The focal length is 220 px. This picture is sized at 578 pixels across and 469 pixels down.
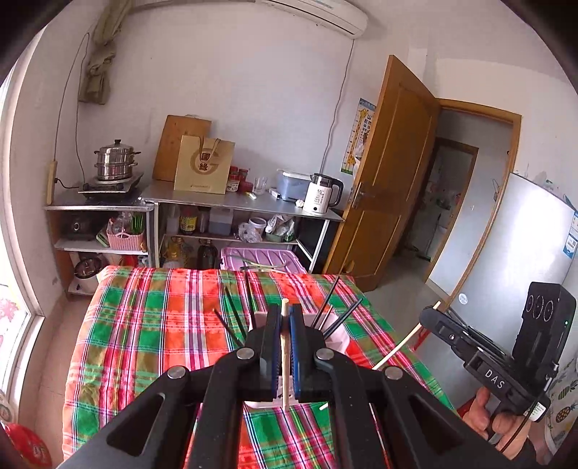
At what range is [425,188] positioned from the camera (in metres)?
2.93

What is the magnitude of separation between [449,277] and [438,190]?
1654mm

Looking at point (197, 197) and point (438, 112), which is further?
point (438, 112)

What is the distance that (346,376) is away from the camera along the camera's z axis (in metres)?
0.07

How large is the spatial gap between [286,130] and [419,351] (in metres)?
1.68

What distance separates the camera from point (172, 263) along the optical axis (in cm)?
134.5

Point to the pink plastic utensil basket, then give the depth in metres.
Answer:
(340, 337), 0.341 metres

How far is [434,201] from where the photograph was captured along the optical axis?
10.383 feet

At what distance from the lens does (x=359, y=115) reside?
1.52 metres

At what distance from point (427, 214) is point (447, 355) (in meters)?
3.12

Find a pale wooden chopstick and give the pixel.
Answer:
[285, 361]

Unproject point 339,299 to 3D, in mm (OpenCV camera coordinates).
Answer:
(156, 141, 636)

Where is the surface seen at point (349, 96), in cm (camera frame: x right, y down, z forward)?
(50.6, -125.0, 139.8)

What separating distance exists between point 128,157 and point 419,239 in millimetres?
4130

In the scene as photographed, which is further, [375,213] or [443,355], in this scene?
[375,213]

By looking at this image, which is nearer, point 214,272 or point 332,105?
point 214,272

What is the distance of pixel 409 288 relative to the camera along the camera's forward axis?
241.1 cm

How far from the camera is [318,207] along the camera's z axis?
1295 millimetres

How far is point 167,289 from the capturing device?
0.48 metres
